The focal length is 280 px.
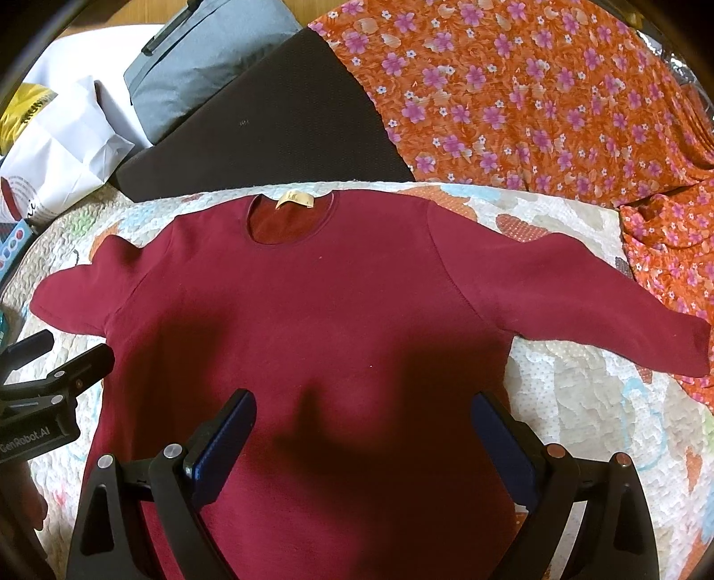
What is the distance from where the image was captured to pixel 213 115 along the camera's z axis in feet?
1.026

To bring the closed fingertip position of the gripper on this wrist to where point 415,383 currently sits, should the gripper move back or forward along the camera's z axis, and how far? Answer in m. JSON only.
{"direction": "forward", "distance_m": 0.039}

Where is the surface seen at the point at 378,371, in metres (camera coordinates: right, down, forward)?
(0.012, 0.036, 0.175)

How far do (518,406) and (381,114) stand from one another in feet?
1.233

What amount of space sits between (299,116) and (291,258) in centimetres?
24.5

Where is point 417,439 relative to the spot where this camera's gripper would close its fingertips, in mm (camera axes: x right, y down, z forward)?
(34, 36, 19)

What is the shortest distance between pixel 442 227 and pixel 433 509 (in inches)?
9.36

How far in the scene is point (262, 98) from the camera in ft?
0.958

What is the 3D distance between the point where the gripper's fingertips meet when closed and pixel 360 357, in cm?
5.4

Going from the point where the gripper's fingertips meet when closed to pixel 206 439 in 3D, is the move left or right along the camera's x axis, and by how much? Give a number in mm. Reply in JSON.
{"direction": "left", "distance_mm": 51}

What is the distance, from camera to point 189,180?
15.55 inches

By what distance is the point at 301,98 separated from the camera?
29.1 centimetres

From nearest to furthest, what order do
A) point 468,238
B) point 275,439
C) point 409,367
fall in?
point 275,439 → point 409,367 → point 468,238

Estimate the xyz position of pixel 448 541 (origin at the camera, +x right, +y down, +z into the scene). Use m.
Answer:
(0.050, 0.127, 0.110)

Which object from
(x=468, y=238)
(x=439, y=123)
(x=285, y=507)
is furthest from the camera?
(x=439, y=123)

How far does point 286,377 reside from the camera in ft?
0.580

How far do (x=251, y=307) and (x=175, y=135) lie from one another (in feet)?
1.395

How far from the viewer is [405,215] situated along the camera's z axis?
0.881 ft

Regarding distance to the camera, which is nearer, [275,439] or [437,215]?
[275,439]

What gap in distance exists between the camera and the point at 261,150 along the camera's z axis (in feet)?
1.166

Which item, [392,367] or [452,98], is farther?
[452,98]

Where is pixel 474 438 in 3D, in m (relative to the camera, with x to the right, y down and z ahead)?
(0.070, 0.074, 0.145)

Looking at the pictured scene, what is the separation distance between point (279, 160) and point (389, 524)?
457 mm

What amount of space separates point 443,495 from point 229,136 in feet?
1.689

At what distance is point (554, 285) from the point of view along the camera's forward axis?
205 mm

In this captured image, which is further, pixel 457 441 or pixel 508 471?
pixel 457 441

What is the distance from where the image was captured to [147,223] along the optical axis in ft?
1.090
